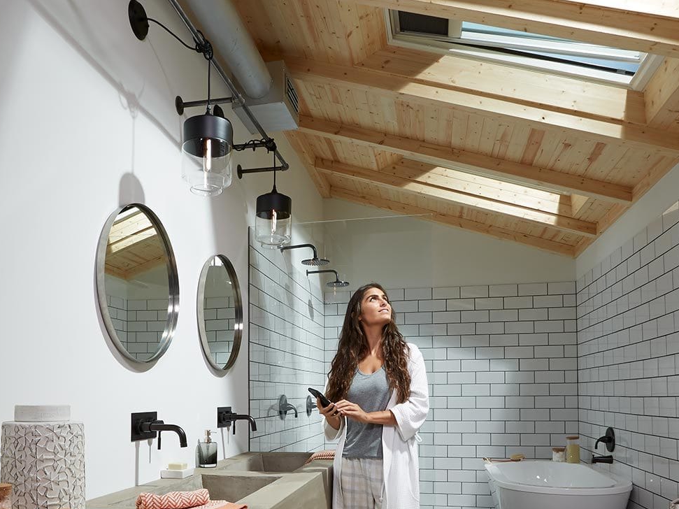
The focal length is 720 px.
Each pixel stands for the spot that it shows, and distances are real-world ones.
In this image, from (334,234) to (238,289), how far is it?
24.6 inches

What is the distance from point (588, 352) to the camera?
5565mm

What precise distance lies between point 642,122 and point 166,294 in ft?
8.79

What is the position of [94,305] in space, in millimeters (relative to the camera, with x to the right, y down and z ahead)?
(-815, 169, 2350)

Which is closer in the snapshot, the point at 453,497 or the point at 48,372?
the point at 48,372

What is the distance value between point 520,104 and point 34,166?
269 cm

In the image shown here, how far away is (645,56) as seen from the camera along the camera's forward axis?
3546 millimetres

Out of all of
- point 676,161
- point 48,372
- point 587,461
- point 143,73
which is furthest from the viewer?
point 587,461

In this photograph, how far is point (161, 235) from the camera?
291 cm

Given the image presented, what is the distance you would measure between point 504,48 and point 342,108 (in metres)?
1.09

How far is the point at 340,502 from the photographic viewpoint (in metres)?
3.49

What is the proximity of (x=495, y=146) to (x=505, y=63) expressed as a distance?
790 mm

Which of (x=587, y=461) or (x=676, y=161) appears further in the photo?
(x=587, y=461)

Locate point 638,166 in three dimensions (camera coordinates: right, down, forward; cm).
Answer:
(184, -54, 452)

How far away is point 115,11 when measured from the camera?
2571mm

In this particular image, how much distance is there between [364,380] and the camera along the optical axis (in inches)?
145

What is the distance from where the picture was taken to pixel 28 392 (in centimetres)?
194

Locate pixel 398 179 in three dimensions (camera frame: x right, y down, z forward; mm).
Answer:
(396, -506, 4877)

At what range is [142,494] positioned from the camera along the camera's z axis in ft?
6.46

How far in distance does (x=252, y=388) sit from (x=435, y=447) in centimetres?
105

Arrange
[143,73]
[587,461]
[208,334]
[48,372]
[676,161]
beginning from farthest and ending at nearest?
[587,461]
[676,161]
[208,334]
[143,73]
[48,372]

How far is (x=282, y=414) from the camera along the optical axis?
153 inches
